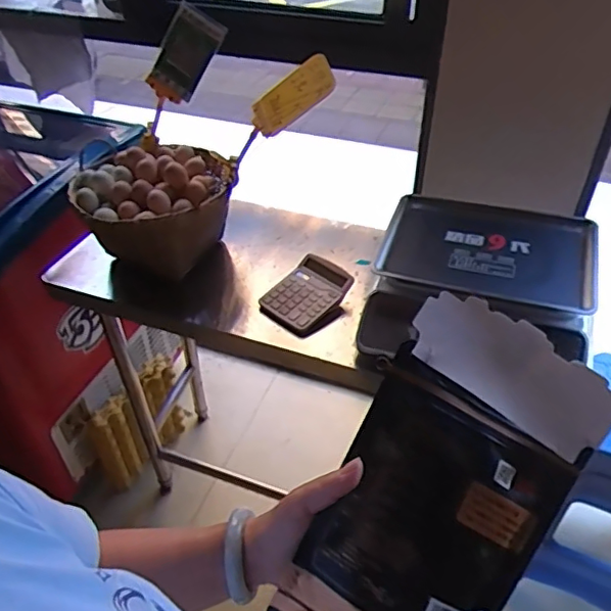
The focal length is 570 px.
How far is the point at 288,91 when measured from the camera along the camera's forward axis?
976mm

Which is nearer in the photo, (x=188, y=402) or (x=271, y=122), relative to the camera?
(x=271, y=122)

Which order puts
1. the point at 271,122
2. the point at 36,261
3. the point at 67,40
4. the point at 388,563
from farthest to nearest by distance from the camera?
the point at 67,40 → the point at 36,261 → the point at 271,122 → the point at 388,563

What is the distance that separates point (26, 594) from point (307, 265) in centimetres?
86.0

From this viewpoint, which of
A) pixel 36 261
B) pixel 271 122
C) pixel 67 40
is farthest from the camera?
pixel 67 40

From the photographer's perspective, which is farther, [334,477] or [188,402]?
[188,402]

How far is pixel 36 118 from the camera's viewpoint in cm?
167.0

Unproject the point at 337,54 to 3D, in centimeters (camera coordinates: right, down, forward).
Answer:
(7.1, -55.1, 125.4)

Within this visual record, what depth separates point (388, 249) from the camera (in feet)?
3.166

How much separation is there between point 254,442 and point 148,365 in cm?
51.2

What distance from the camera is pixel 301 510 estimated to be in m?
0.422

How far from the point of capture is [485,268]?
93.7 centimetres

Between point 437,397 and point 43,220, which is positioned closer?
point 437,397

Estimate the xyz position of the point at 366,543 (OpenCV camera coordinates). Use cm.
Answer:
(4.4, 17.1, 41.0)

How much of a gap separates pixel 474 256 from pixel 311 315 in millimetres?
293

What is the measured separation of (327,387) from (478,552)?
4.998 ft

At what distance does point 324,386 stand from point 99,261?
3.134 ft

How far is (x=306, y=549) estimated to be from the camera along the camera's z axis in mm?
416

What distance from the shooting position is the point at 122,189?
105.5 cm

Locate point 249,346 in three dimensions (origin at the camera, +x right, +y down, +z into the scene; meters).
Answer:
(-0.097, 0.072, 0.998)

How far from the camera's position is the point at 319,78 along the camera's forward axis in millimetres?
961

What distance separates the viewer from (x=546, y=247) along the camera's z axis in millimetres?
956
